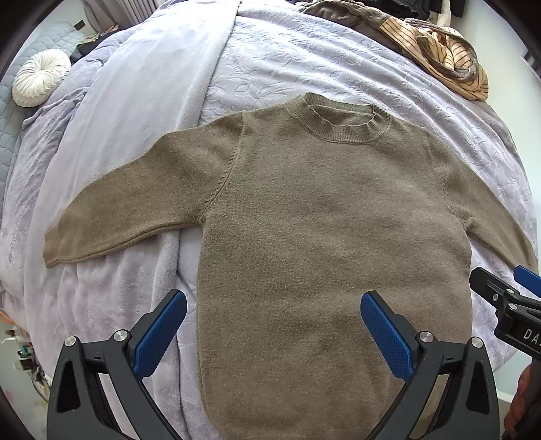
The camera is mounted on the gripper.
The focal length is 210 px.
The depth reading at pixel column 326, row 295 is 8.9 in.
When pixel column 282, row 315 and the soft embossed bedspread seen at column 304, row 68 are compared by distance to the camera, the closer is pixel column 282, row 315.
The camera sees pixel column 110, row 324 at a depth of 8.5 in.
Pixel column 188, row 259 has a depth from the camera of 10.0 in.
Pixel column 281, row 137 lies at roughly 11.3 in from the camera.
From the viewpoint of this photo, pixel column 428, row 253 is 9.2 in away.
